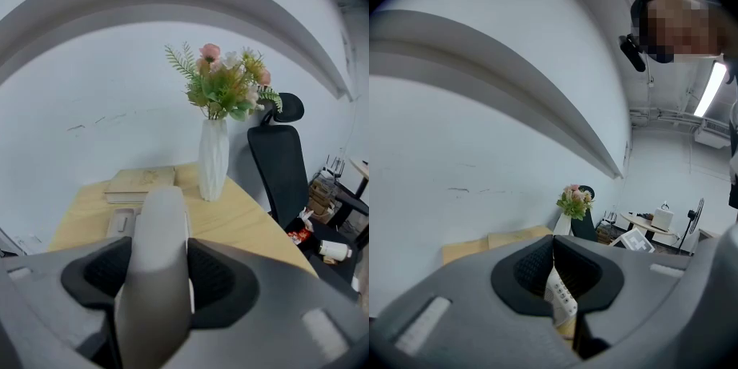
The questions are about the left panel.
Check if the surface at <87, 172> is closer to camera than the surface at <213, 239>.
a) Yes b) No
b
What's the difference between how far the surface at <106, 129> is and how far the surface at <113, 271> is from the camera?
a) 11.8 inches b) 4.2 inches c) 19.9 inches d) 7.0 inches
a
Give me the depth of the surface at <133, 80>.
a) 7.2 inches b) 12.3 inches c) 4.2 inches
b
Estimate the distance from the camera to the surface at <174, 249>.
a) 2.0 inches b) 3.8 inches
b
How far is the surface at <160, 235> from where the picture was taken?
a) 7.9 inches b) 4.0 inches c) 2.0 inches d) 15.7 inches
b
The surface at <160, 235> from the surface at <87, 172>, distance?
a) 90.3 inches b) 43.0 inches c) 20.4 inches d) 9.7 inches
c
